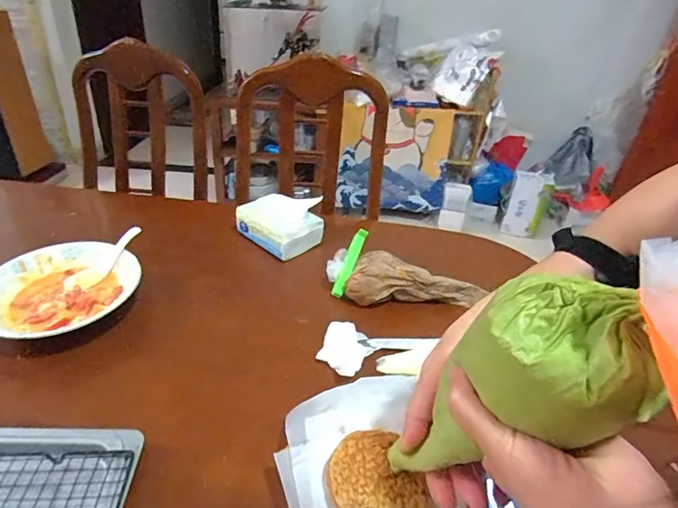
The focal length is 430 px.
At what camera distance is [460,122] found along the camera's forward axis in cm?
209.2

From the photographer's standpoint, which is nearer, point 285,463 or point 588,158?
point 285,463

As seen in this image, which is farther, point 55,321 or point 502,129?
point 502,129

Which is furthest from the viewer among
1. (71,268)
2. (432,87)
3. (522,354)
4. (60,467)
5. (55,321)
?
(432,87)

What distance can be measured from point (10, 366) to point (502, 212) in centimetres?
221.6

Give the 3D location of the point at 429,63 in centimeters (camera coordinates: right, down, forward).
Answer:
(43.4, -92.9, 214.8)

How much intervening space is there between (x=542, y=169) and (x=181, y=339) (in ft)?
7.242

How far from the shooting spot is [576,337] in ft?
0.749

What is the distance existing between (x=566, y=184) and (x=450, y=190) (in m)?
0.564

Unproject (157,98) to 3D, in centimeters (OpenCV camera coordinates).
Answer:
(-47.0, -40.3, 106.5)

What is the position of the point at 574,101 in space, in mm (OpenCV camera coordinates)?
(1169, -768, 2283)

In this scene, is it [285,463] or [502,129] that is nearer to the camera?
[285,463]

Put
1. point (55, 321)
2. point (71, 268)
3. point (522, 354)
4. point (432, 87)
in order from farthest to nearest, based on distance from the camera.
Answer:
point (432, 87), point (71, 268), point (55, 321), point (522, 354)

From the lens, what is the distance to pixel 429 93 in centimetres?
212.6

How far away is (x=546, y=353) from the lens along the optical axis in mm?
230

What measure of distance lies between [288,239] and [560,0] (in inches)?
80.95

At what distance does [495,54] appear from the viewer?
2.054 meters

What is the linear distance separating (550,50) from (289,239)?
79.56 inches

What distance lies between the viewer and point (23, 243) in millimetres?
811

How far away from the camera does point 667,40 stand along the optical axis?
2.117 m

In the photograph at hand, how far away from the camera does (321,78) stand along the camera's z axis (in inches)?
36.18

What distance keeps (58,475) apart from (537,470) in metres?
0.386

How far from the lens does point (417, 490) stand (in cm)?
33.7
